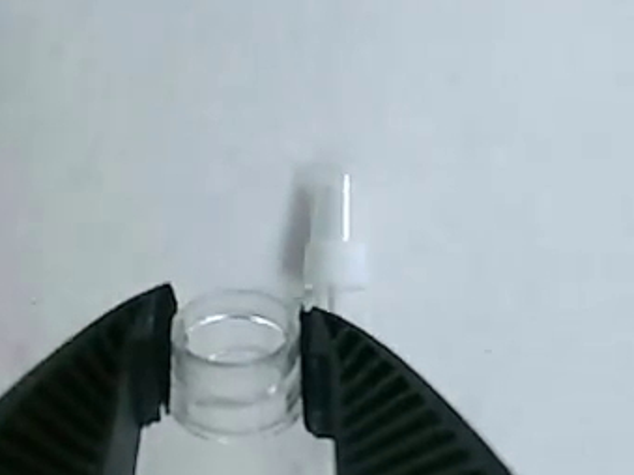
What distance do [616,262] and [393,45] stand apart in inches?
4.96

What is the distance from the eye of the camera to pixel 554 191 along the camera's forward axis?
1.127ft

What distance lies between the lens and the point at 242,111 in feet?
1.031

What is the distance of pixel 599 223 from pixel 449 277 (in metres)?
0.069

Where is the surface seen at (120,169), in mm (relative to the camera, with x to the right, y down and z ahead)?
(-71, -25, 302)

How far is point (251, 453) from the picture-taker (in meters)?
0.306

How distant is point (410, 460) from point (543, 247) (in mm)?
253

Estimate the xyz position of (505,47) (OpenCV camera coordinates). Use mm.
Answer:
(75, -76, 341)

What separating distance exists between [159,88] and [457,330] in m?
0.146

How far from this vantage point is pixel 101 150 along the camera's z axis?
301 millimetres

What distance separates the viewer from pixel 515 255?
1.108ft

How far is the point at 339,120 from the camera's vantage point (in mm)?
322

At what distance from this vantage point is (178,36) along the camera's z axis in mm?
310

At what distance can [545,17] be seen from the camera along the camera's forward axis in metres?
0.346

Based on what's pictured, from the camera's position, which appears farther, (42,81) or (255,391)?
(42,81)

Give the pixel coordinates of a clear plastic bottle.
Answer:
(236, 380)

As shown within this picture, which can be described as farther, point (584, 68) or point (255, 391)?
point (584, 68)

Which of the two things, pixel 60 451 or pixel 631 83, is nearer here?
pixel 60 451
